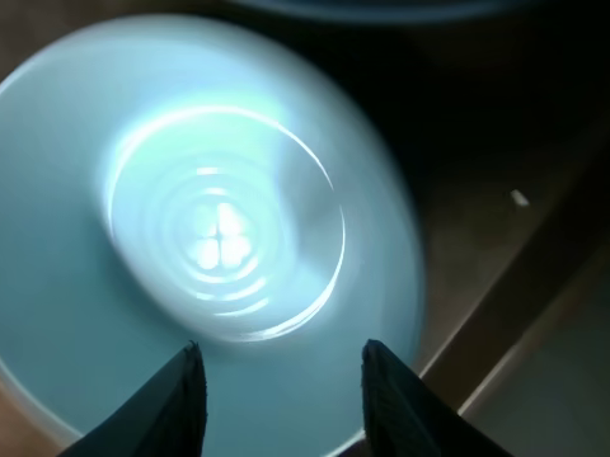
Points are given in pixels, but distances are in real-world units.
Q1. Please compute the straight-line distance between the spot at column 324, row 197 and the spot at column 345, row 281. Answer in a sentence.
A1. The actual distance between the spot at column 324, row 197 and the spot at column 345, row 281 is close to 2.9 cm.

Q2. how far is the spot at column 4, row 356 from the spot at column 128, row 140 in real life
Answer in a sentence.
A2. The estimated distance from the spot at column 4, row 356 to the spot at column 128, row 140 is 7.8 cm.

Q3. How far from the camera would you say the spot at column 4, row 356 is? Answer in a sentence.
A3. Seen from the camera, the spot at column 4, row 356 lies at a depth of 12.1 cm.

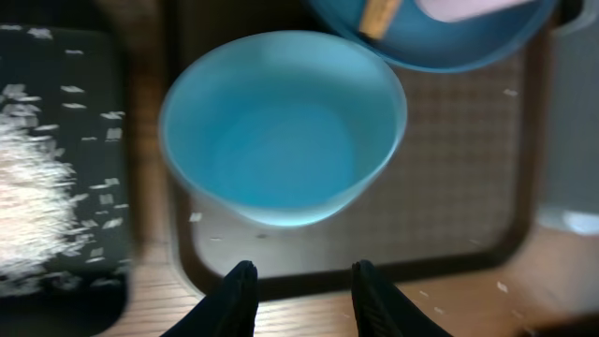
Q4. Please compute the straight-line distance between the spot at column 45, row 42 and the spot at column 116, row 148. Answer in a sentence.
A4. The actual distance between the spot at column 45, row 42 and the spot at column 116, row 148 is close to 7.2 cm.

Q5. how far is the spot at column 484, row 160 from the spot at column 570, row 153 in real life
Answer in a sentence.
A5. The estimated distance from the spot at column 484, row 160 to the spot at column 570, row 153 is 6.3 cm.

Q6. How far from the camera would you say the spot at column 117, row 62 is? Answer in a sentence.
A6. Seen from the camera, the spot at column 117, row 62 lies at a depth of 18.9 cm.

